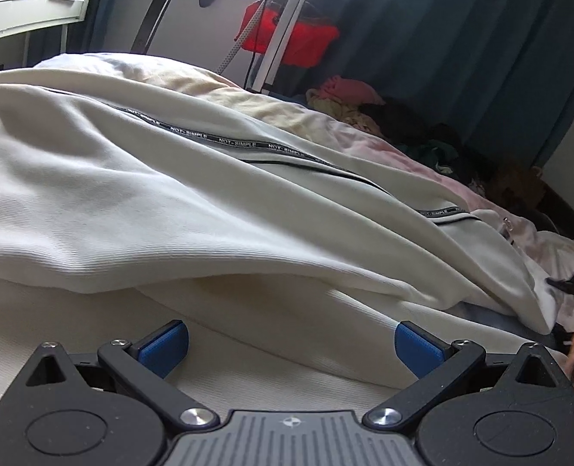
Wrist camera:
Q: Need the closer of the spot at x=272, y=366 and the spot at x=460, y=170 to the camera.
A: The spot at x=272, y=366 is the nearer one.
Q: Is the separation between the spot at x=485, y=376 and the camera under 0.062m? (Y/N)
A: N
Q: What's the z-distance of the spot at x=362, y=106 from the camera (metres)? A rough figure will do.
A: The spot at x=362, y=106 sits about 1.25m away.
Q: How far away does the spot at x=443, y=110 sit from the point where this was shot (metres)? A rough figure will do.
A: The camera is 1.34m from the spot at x=443, y=110.
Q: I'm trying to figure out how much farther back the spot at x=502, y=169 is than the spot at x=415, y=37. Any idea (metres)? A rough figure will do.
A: Just about 0.17m.
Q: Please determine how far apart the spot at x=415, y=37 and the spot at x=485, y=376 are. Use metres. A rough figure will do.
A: About 1.51m apart.
